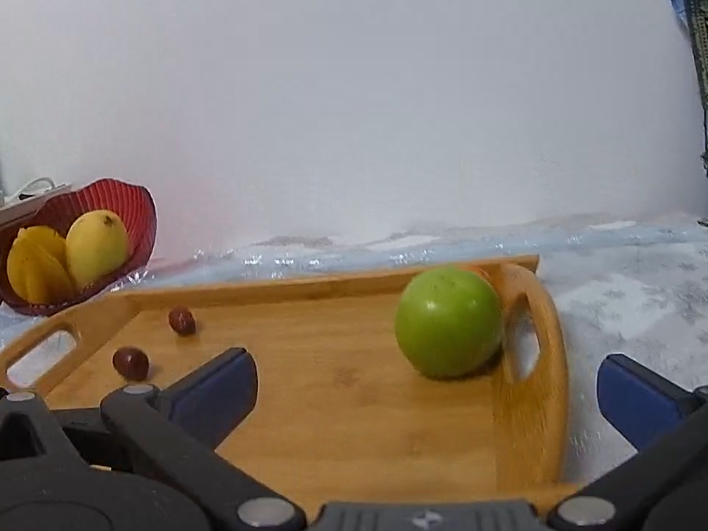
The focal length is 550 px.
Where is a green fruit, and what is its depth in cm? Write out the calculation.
Location: (449, 325)
Edges: (449, 266), (449, 378)
Size in pixels = 378 − 266 = 112 px
Actual size ≈ 5.9 cm
Depth = focal length × actual size ÷ size in pixels = 550 × 5.9 ÷ 112 = 29.0 cm
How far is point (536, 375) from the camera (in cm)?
23.9
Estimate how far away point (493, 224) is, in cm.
73.2
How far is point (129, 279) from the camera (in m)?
0.492
